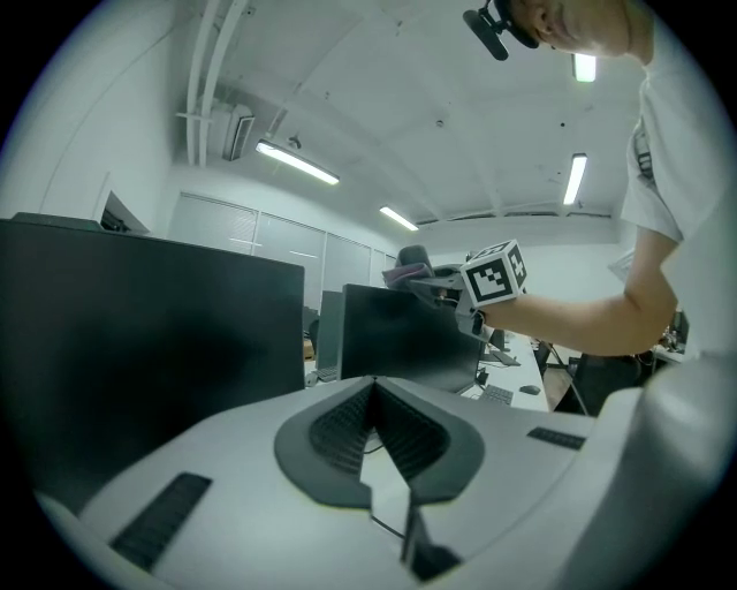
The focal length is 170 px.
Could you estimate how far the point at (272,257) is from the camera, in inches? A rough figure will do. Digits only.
95

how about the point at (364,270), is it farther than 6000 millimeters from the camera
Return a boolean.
false

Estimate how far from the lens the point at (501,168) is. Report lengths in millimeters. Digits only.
2190

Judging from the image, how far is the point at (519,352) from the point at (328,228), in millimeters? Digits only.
3347

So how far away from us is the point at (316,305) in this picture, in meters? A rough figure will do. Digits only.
2.94

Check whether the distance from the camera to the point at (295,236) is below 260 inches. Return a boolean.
true

